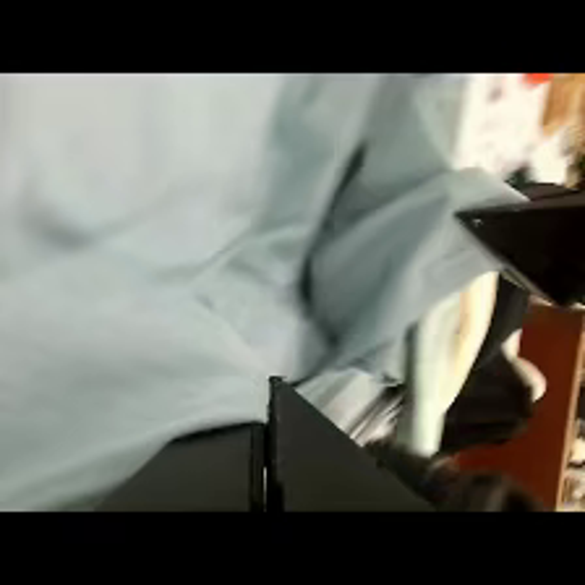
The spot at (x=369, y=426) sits 0.593m from the camera.
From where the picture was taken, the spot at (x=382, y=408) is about 0.612m away.
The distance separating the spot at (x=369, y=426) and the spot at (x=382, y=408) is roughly 0.029m.
